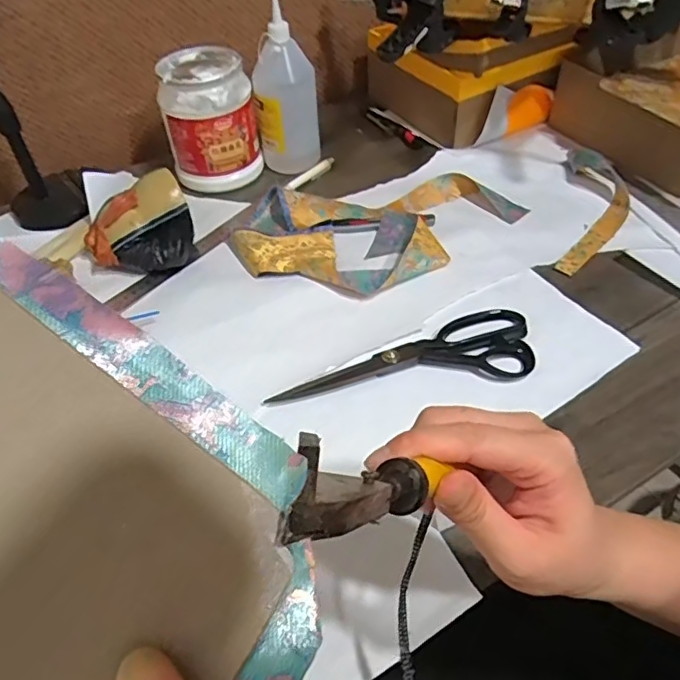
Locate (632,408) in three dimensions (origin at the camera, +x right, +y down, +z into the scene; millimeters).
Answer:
(239, 56, 467)

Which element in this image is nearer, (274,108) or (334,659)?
(334,659)

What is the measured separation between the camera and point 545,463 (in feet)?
0.81

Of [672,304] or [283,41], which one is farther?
[283,41]

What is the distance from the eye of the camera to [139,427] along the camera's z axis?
0.14 metres

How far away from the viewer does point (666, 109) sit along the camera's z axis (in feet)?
2.02

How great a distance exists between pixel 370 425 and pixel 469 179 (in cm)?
34.6

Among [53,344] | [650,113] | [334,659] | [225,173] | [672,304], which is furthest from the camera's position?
[225,173]

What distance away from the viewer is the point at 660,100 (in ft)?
2.07

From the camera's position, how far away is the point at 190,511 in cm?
13.9

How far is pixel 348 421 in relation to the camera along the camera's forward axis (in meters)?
0.47

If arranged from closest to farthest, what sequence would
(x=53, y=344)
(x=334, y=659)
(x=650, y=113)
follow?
(x=53, y=344) < (x=334, y=659) < (x=650, y=113)

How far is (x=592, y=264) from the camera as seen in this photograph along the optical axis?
1.942 ft

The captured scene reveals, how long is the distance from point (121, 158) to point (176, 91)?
0.724 feet

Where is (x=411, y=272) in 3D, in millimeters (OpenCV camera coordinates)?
(72, -68, 573)

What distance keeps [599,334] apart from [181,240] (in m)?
0.42

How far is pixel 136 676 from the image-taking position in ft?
0.38

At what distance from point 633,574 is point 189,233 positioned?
0.51m

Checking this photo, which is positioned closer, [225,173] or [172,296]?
[172,296]

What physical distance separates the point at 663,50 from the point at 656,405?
0.54 metres

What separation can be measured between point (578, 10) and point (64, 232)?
619mm

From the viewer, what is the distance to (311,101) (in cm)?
68.2

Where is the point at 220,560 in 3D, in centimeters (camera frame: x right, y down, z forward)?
(-2.9, 5.4, 13.8)
